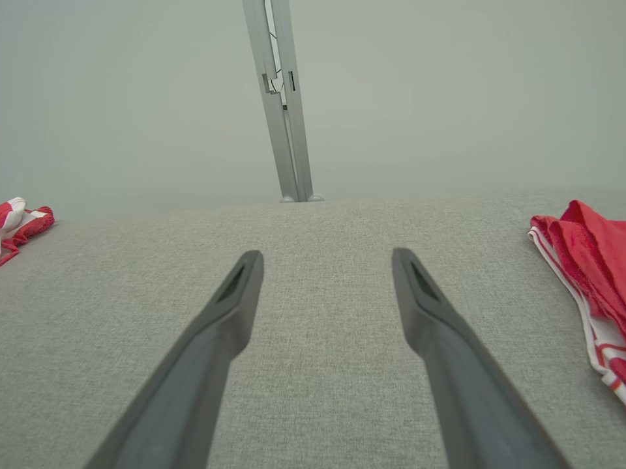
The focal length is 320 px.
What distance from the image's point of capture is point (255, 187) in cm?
75.5

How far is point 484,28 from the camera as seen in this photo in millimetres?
534

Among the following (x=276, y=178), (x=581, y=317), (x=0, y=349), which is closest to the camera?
(x=581, y=317)

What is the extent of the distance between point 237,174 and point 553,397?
2.242ft

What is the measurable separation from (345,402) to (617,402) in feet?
0.507

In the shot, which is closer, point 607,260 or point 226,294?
point 226,294

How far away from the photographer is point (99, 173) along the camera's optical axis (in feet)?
2.583

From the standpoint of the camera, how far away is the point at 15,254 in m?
0.406

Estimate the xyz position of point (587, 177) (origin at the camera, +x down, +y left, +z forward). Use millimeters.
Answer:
(-117, -564, 643)

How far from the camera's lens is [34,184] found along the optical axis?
2.717 feet

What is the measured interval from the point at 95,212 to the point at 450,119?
892 millimetres

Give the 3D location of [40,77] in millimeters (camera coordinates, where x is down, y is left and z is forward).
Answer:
(-339, 586, 672)

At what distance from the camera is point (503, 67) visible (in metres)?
0.562

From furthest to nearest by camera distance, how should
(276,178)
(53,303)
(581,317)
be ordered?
(276,178), (53,303), (581,317)

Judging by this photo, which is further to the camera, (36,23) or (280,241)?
(36,23)

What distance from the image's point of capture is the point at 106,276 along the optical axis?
0.331 meters

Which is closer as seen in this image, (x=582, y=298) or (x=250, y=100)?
(x=582, y=298)

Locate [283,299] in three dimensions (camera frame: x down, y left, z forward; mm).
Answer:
(55, 24, 268)

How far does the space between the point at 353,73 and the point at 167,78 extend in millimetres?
372

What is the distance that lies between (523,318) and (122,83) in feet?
2.602

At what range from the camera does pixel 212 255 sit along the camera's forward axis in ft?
1.115

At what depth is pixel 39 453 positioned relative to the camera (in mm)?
190

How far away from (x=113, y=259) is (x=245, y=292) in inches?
13.29
